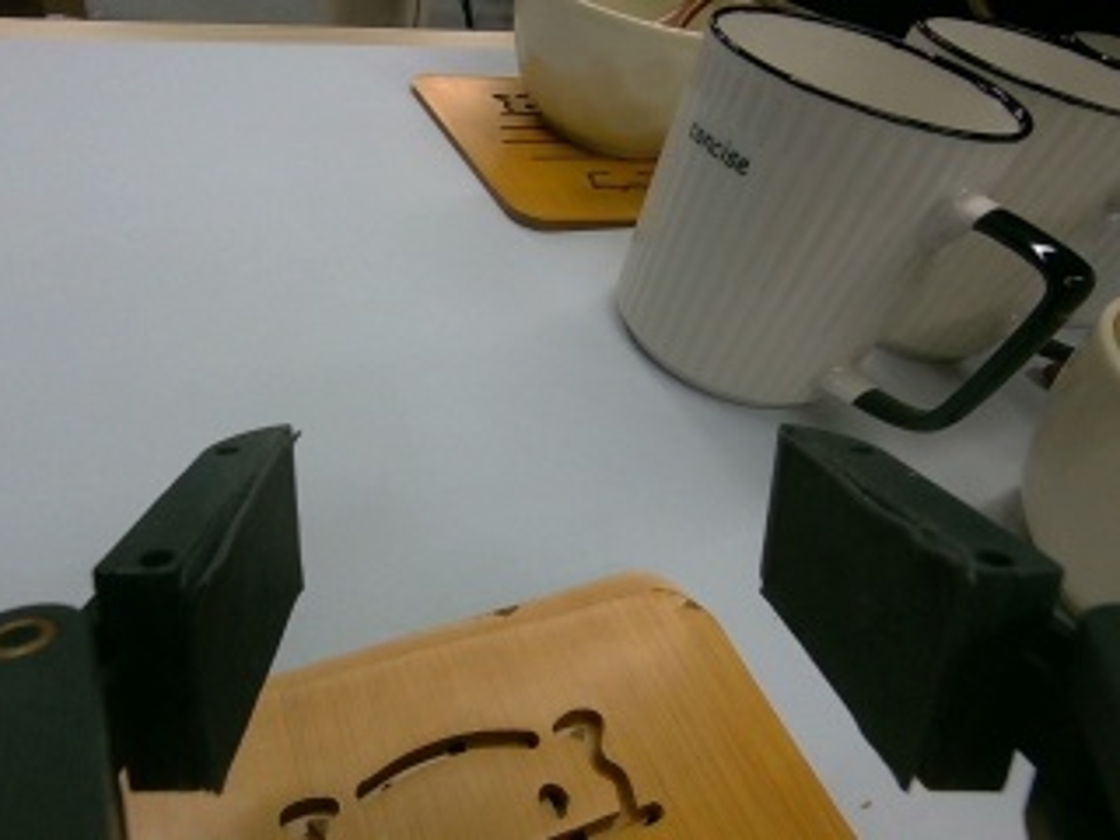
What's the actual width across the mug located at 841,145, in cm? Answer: Close to 11.2 centimetres.
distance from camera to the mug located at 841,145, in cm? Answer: Roughly 18.3 centimetres from the viewpoint.
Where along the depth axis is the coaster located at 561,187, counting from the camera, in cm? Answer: Roughly 32.2 centimetres.
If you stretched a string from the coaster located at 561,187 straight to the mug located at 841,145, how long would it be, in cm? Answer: Approximately 15.2 centimetres.
